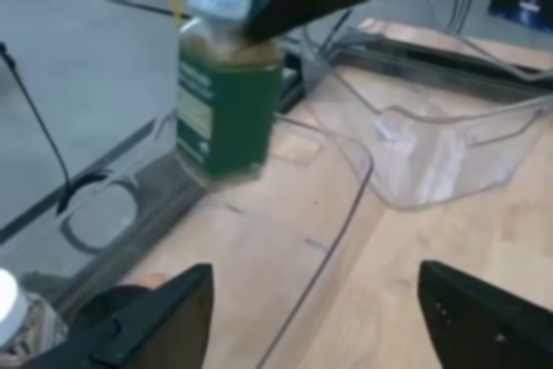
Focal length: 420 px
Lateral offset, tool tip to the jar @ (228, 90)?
Left 0.034 m.
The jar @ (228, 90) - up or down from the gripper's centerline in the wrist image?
Up.
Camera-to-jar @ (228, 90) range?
0.208 m.
